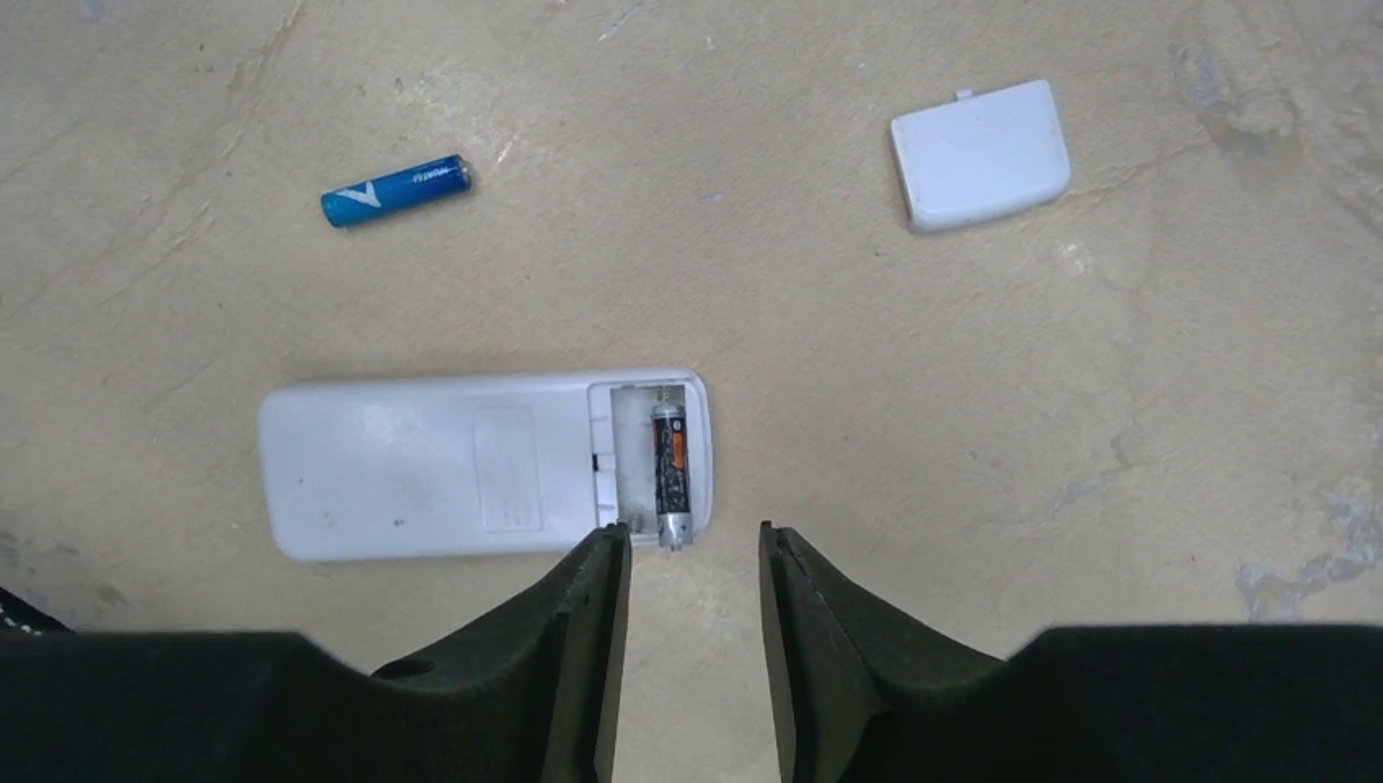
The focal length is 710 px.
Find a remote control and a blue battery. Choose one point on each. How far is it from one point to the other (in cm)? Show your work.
Remote control: at (441, 467), depth: about 20.7 cm
Blue battery: at (395, 190), depth: about 20.3 cm
Offset in the image plane: about 8.1 cm
Depth offset = 20.7 - 20.3 = 0.4 cm
Total distance = sqrt(offset in the image plane^2 + depth offset^2) = sqrt(8.1^2 + 0.4^2) = 8.1 cm
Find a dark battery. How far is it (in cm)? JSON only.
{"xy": [669, 473], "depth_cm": 20.8}
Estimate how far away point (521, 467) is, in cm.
20.8
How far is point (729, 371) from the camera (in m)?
0.223
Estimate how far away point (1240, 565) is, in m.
0.236
